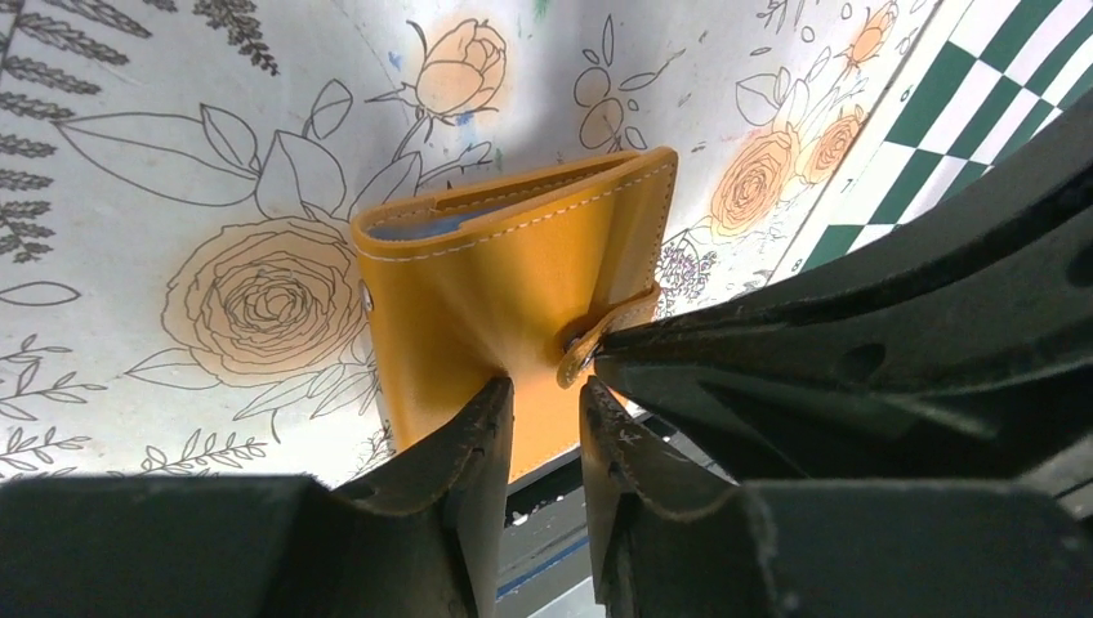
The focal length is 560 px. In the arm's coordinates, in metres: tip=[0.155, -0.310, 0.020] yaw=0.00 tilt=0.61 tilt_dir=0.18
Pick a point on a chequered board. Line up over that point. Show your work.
Chequered board: pixel (1007, 76)
Spot straight below the gripper: (537, 380)
Error right in the picture ≈ 0.257 m
Error up in the picture ≈ 0.026 m
Picture right, in the arm's axes = (cos(yaw), sin(yaw)) = (cos(0.00), sin(0.00)) = (1.000, 0.000)
Picture up, in the arm's axes = (-sin(yaw), cos(yaw)) = (0.000, 1.000)
Move = error right · picture right + error up · picture up = 0.257 · (1.000, 0.000) + 0.026 · (0.000, 1.000) = (0.257, 0.026) m
New position = tip + move = (0.155, -0.310) + (0.257, 0.026) = (0.412, -0.284) m
Distance to move = √(0.257² + 0.026²) = 0.258 m
Lined up already (within 0.02 m)? 0.258 ≥ 0.02, so no
